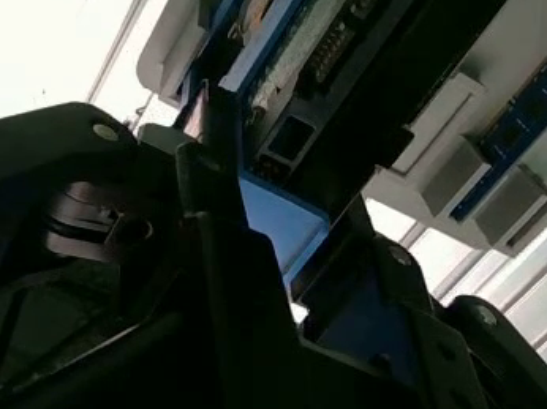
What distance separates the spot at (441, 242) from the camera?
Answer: 34.4 cm
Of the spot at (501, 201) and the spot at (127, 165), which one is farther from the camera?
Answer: the spot at (501, 201)
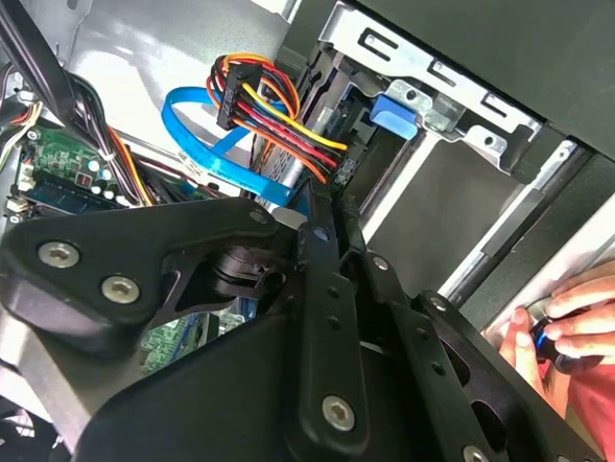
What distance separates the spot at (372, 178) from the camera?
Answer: 16.6 cm
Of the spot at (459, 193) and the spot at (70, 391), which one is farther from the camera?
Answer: the spot at (459, 193)
